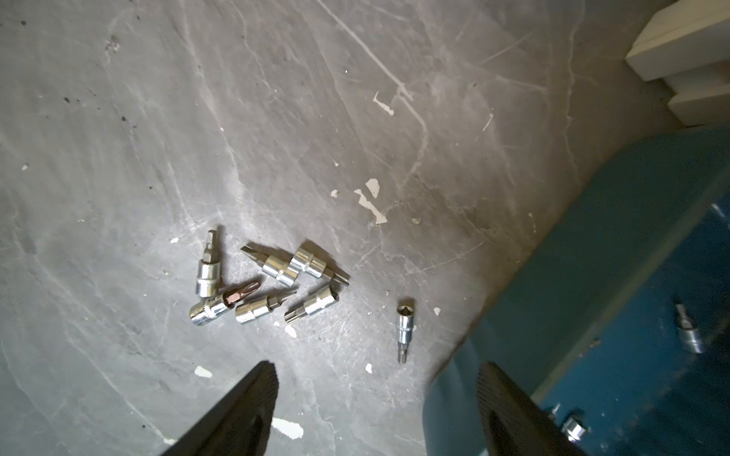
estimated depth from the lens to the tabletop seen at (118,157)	13cm
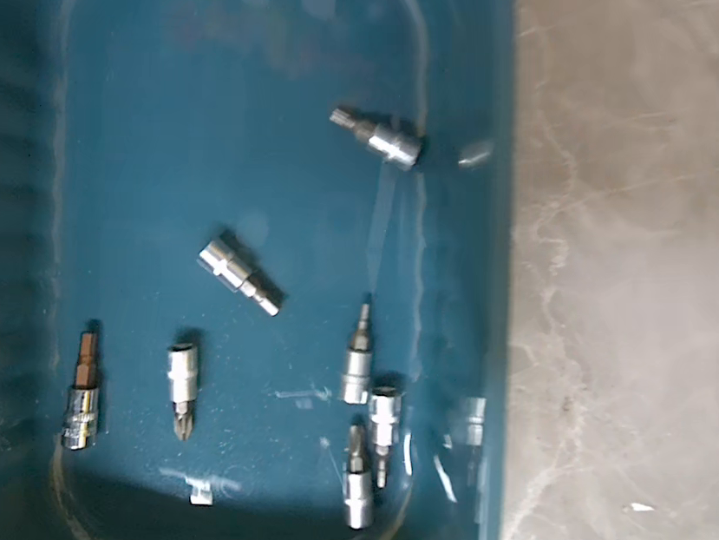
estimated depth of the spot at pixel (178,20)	21cm
